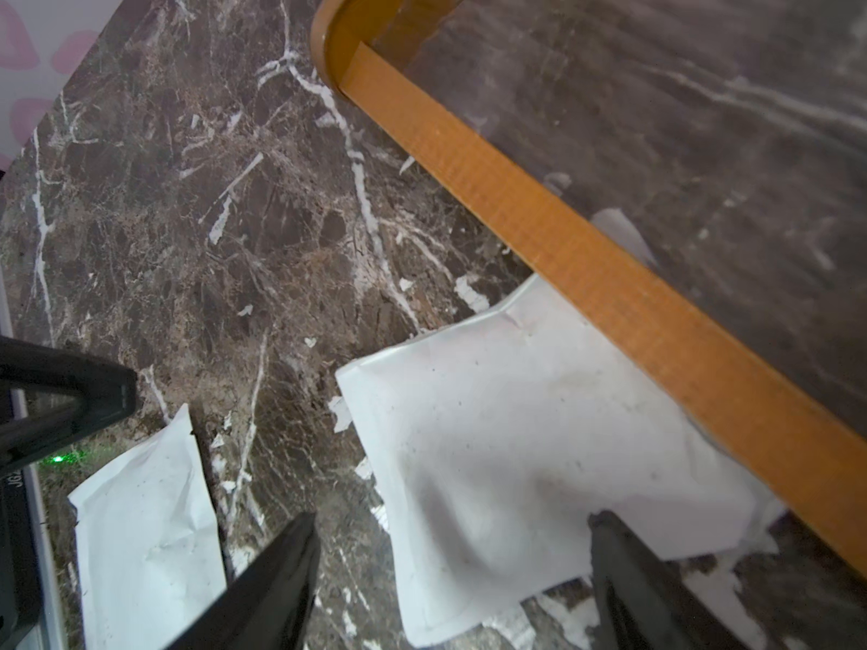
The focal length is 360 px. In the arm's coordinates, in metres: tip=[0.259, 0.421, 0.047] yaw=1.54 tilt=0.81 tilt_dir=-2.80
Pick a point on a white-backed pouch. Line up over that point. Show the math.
White-backed pouch: at (526, 450)
Going straight down, the gripper lands at: (481, 515)
Error right in the picture ≈ 0.015 m
Error up in the picture ≈ 0.019 m
Picture right, in the arm's axes = (cos(yaw), sin(yaw)) = (cos(1.54), sin(1.54)) = (0.031, 1.000)
Picture up, in the arm's axes = (-sin(yaw), cos(yaw)) = (-1.000, 0.031)
Move = error right × picture right + error up × picture up = 0.015 × (0.031, 1.000) + 0.019 × (-1.000, 0.031) = (-0.019, 0.016) m
New position = tip + move = (0.259, 0.421) + (-0.019, 0.016) = (0.240, 0.437) m
Length of the move = √((-0.019)² + 0.016²) = 0.025 m
Lined up to begin with (within 0.02 m)? 0.025 ≥ 0.02, so no
